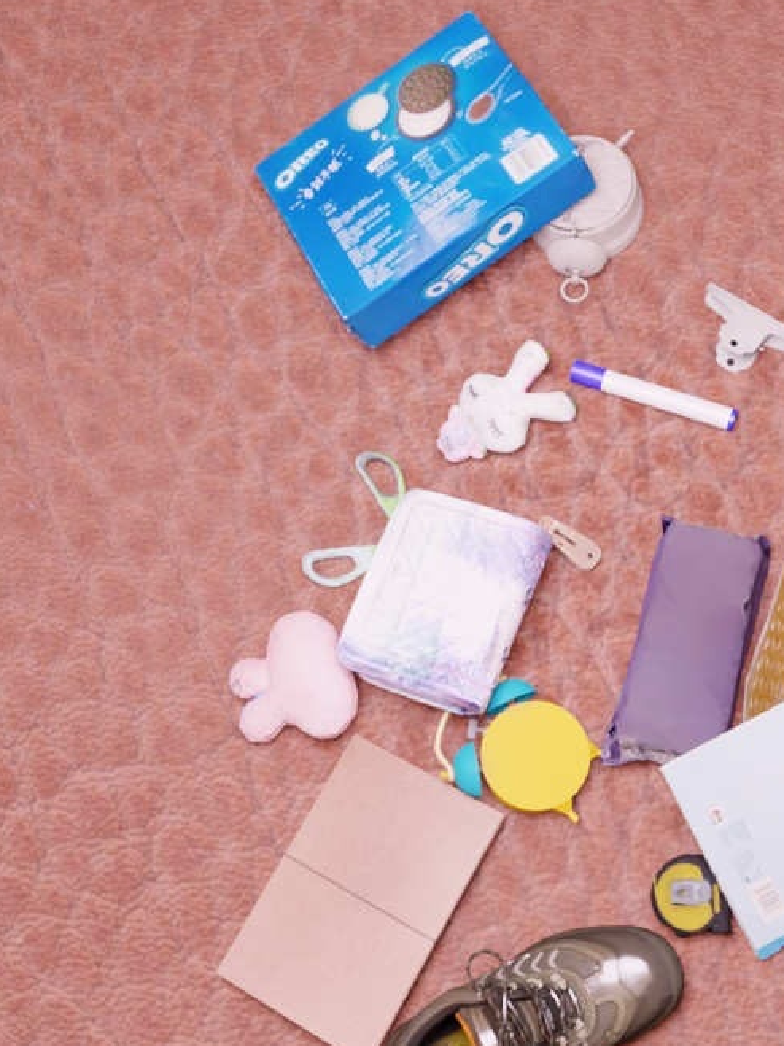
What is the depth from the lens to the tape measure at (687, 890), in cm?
110.0
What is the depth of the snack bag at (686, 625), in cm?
113.6
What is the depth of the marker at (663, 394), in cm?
121.5
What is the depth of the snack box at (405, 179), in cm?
123.3
